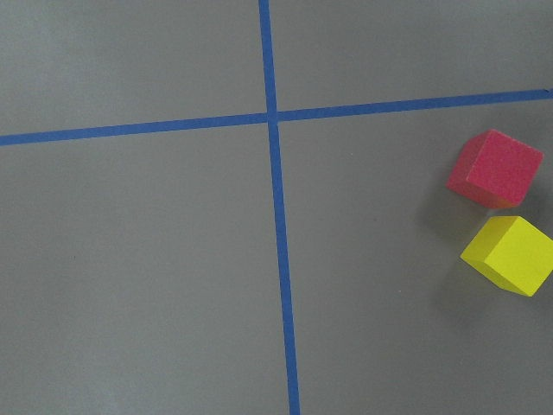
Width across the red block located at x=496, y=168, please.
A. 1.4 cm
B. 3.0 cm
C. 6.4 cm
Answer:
C
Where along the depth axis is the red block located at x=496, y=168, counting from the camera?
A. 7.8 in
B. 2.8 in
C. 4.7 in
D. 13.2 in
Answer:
D
